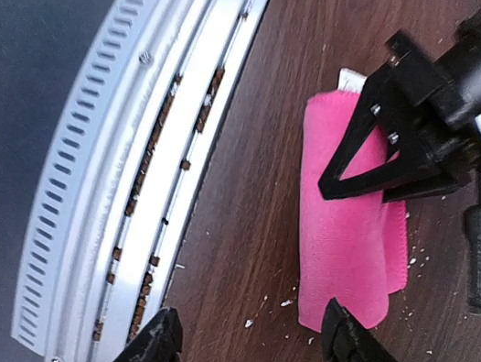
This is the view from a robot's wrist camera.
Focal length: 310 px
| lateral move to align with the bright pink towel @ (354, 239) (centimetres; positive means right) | 6.2 |
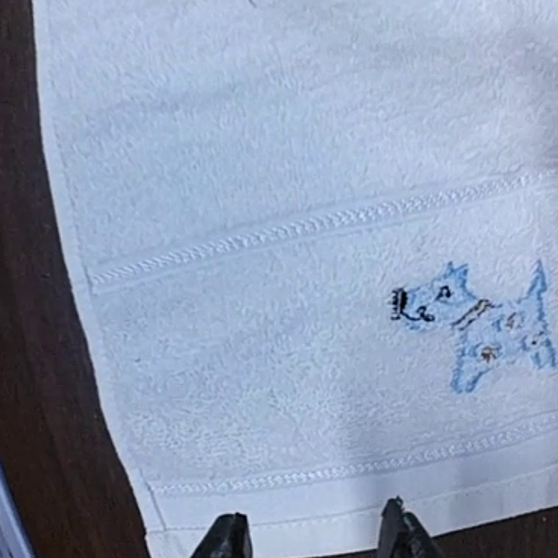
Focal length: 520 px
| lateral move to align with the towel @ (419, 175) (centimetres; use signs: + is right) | 2.7 |
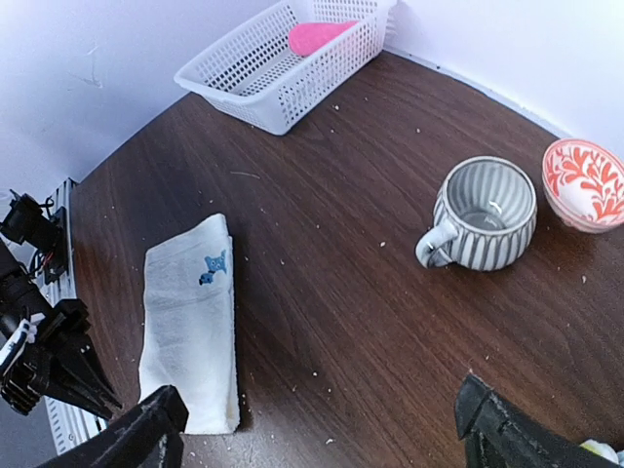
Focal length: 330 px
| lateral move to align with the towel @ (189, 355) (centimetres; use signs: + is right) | -14.2 |
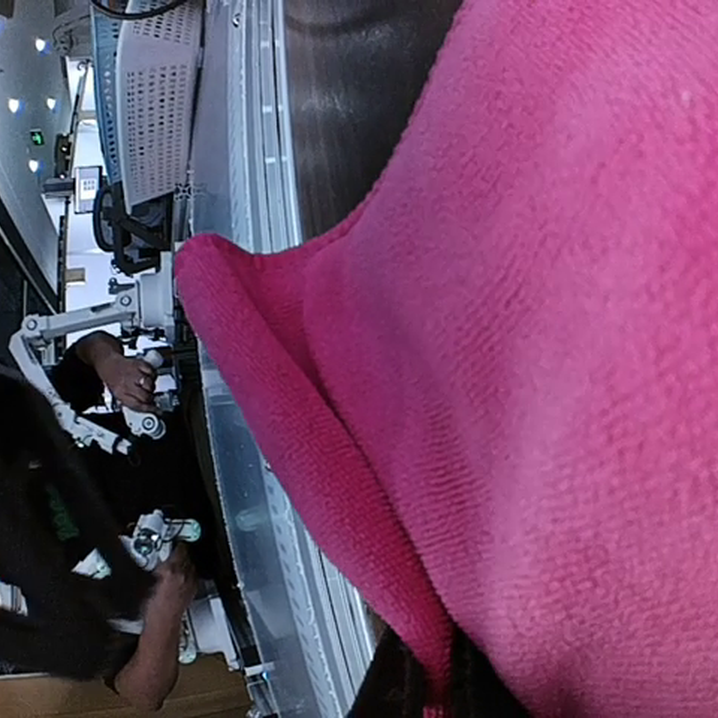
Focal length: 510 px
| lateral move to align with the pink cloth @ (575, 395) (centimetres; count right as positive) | 1.5 |
